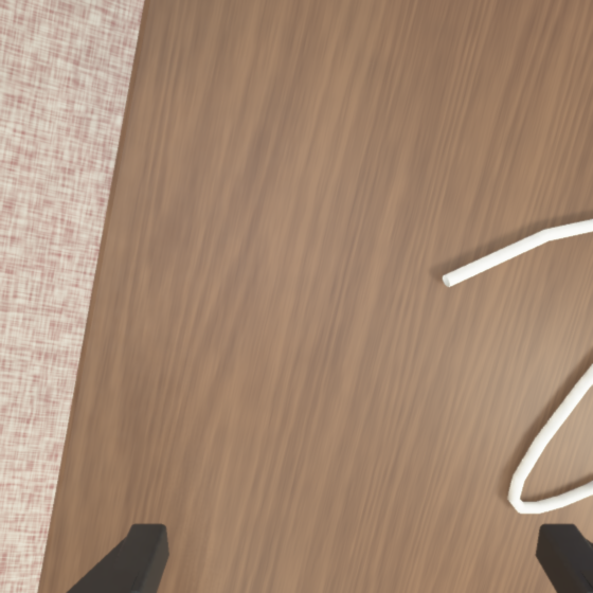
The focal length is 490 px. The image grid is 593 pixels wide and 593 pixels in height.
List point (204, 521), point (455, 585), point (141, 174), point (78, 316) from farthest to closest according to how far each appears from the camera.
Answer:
point (78, 316) → point (455, 585) → point (204, 521) → point (141, 174)

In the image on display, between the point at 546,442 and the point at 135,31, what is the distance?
3.470ft

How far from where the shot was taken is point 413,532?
229 mm

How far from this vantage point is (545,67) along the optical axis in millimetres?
203

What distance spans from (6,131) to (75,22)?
0.252 meters

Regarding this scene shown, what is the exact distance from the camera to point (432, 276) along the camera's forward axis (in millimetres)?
207

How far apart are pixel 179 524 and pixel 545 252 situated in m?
0.197

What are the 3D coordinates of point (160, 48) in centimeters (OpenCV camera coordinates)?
(-4.6, -8.4, 16.4)

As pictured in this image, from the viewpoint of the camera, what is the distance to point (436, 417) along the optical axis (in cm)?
22.0

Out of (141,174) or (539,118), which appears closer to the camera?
(141,174)

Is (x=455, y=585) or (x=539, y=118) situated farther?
(x=455, y=585)

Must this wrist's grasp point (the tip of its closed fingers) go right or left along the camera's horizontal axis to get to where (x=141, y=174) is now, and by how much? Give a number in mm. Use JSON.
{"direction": "left", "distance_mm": 66}

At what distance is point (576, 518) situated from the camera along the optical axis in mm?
255

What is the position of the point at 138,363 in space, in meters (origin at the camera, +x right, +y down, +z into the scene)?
(-0.059, 0.025, 0.181)

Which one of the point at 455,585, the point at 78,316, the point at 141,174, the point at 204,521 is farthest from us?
the point at 78,316

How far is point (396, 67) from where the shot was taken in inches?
7.34

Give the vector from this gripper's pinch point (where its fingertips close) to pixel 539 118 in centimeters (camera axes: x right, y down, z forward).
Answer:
(9.1, -13.0, 9.8)

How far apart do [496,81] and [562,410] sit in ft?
0.506

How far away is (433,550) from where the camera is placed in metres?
0.234

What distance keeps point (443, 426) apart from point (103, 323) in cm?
15.3

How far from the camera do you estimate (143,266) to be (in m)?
0.176

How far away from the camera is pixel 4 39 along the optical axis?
3.034 feet

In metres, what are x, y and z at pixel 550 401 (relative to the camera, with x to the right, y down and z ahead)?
(0.123, 0.051, 0.236)

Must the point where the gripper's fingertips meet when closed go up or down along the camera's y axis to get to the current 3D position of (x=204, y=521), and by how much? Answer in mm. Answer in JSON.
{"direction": "down", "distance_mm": 38}

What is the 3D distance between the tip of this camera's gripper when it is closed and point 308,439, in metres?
0.097

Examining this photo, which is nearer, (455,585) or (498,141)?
(498,141)

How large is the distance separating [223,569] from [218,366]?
90mm
